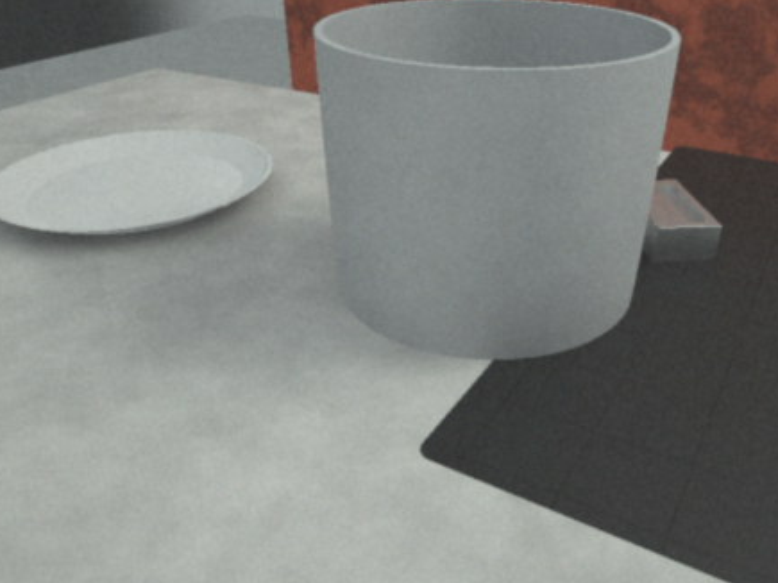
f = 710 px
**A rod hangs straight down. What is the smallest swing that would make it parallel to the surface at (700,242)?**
0 degrees

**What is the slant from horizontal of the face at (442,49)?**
90 degrees

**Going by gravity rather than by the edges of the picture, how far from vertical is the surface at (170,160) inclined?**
88 degrees

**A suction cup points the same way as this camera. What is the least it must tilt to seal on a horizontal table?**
59 degrees

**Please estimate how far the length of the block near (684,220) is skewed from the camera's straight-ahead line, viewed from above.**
1 degree

